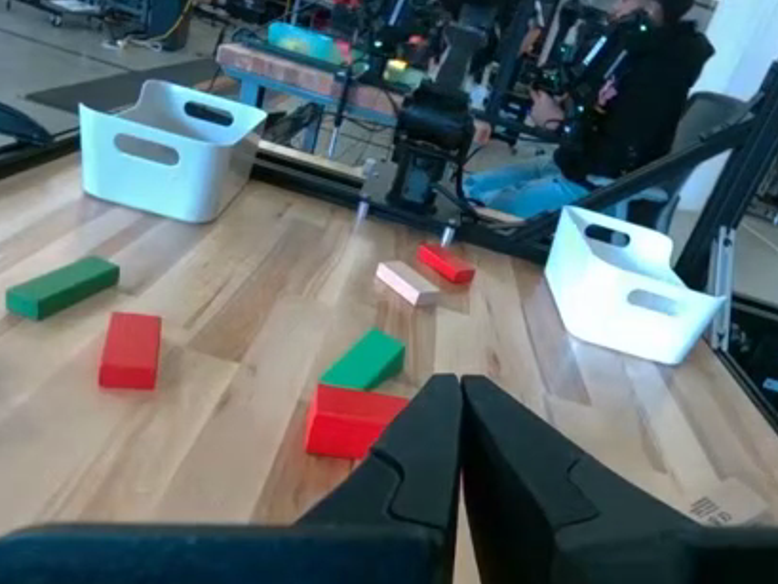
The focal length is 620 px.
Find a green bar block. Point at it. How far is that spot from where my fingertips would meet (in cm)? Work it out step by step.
Where the fingertips would meet: at (470, 406), depth ≈ 11.0 cm
Green bar block: at (42, 295), depth ≈ 39.2 cm
Ahead = object depth - fingertip depth = 39.2 - 11.0 = 28.2 cm
Right of the fingertips ≈ -24.7 cm
Down from the fingertips ≈ -2.1 cm
Straight-line distance = √(ahead² + right² + down²) = √(28.2² + (-24.7)² + (-2.1)²) = 37.5 cm
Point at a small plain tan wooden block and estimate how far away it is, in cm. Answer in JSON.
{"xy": [406, 282], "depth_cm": 57.5}
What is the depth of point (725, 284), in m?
0.70
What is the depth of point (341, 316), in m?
0.51
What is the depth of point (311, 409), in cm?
36.2
